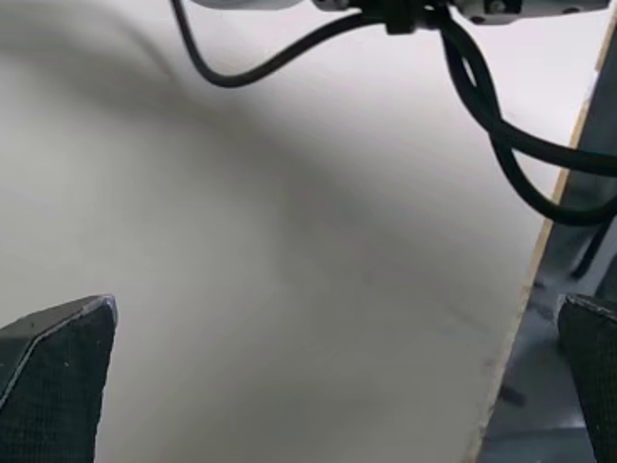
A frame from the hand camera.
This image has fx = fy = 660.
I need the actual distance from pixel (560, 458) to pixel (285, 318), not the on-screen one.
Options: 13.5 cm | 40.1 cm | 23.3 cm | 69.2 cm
23.3 cm
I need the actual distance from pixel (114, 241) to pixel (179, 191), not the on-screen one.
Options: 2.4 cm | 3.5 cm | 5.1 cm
3.5 cm
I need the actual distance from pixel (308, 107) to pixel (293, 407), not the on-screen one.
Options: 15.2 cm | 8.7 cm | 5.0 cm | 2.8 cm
15.2 cm
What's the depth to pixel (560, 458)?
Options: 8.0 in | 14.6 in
14.6 in
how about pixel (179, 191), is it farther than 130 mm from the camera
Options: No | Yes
Yes
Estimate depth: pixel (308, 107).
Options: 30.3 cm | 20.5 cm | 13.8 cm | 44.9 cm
30.3 cm
